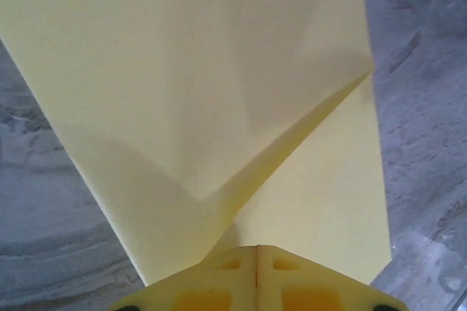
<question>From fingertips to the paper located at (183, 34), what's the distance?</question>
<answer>58 mm</answer>
